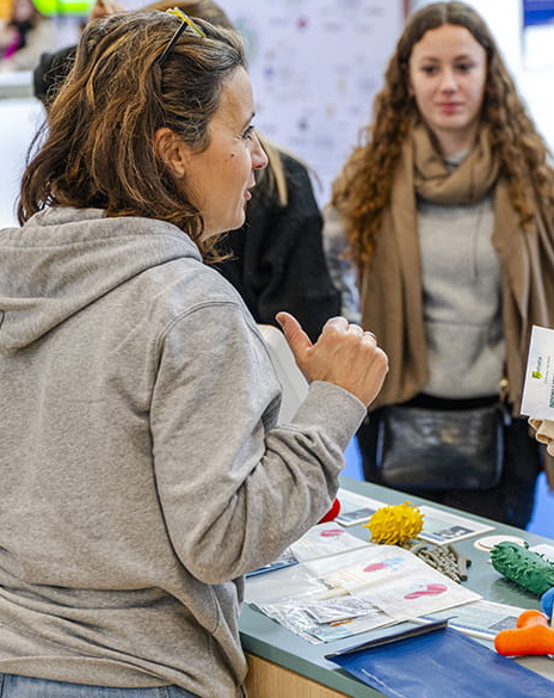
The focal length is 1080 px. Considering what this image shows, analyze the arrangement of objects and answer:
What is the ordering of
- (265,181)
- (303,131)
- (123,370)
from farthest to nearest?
(303,131) → (265,181) → (123,370)

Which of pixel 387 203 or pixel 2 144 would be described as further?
pixel 2 144

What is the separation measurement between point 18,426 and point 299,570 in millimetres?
522

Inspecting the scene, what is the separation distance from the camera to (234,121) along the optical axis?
1255 mm

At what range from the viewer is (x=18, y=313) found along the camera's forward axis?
1211 mm

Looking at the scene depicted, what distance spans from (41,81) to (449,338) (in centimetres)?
115

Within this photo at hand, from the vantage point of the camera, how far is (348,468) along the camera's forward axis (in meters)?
4.36

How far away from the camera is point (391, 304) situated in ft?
8.55

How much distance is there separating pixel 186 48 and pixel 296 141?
3.47 meters

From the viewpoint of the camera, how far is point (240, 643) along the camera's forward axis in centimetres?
133

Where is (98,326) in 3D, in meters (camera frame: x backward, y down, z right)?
(-1.14, -0.02, -0.19)

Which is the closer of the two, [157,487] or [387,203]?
[157,487]

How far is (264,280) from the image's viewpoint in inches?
91.4

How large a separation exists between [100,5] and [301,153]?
7.12ft

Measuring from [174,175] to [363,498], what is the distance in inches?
32.7

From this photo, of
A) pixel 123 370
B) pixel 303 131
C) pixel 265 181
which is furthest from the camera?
pixel 303 131

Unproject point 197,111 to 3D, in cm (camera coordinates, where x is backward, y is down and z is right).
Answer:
(-122, -27, -9)

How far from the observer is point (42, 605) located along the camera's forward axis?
1.19 m

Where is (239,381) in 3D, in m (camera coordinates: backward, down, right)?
(-1.11, 0.03, -0.04)

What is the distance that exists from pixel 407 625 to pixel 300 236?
45.7 inches

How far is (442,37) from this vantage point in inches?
101

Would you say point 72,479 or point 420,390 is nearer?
point 72,479

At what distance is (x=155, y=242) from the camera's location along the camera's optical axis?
1.17 metres
